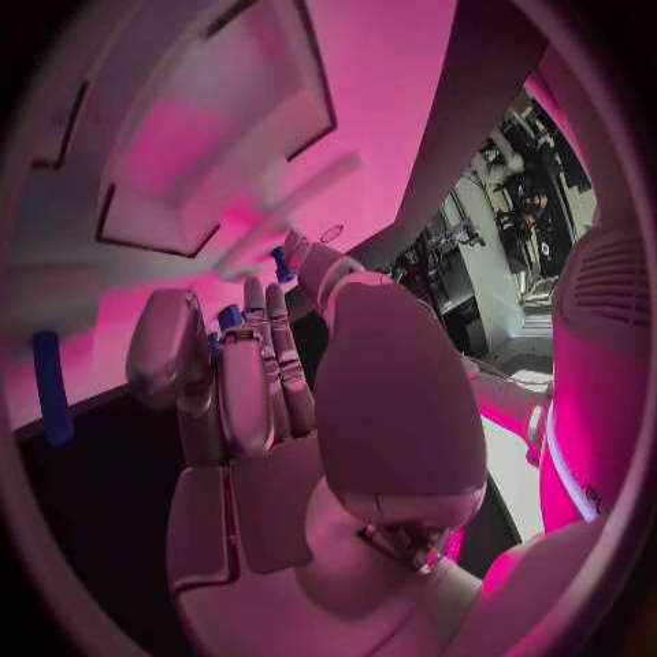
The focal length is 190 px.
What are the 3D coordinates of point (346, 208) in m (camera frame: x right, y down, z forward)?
(0.017, -0.075, 0.133)

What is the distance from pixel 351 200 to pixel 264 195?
0.070 meters

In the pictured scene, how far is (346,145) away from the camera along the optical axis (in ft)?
0.254

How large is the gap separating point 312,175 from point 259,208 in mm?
32

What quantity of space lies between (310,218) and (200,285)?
0.285ft

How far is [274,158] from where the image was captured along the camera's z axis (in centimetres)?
4.9

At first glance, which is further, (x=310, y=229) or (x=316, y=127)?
(x=310, y=229)

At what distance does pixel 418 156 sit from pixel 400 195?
0.171 feet

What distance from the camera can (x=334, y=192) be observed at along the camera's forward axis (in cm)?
10.4

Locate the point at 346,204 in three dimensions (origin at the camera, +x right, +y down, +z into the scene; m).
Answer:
(0.017, -0.075, 0.128)

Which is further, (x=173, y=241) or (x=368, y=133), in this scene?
(x=368, y=133)

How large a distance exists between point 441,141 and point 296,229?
0.135m

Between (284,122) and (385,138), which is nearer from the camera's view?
(284,122)

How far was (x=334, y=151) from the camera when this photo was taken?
0.078 meters

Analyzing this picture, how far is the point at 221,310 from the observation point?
16.7cm

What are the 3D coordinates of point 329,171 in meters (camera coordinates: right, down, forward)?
(0.002, -0.069, 0.089)

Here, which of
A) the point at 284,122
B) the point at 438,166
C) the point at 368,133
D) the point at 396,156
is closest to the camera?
the point at 284,122

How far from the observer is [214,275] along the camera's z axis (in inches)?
4.57

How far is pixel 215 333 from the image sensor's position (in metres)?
0.204

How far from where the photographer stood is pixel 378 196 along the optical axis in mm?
145

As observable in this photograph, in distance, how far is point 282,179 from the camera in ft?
0.258

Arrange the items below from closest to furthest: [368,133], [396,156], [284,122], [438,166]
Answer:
[284,122] → [368,133] → [396,156] → [438,166]

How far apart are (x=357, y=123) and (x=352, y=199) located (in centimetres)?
5.9
